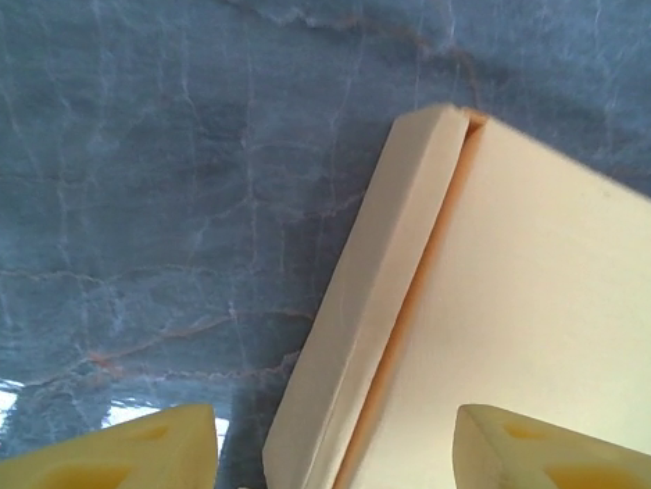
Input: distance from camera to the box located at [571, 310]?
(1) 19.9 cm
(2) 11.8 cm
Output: (2) 11.8 cm
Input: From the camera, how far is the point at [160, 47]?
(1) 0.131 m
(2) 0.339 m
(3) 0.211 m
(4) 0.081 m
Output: (1) 0.131 m
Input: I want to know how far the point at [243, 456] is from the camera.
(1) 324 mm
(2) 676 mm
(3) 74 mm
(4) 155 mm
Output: (4) 155 mm
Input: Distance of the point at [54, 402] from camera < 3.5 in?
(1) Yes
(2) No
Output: (2) No
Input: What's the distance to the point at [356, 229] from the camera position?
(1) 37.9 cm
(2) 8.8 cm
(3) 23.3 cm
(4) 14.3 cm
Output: (4) 14.3 cm
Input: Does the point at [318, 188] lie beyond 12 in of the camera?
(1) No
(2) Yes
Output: (1) No
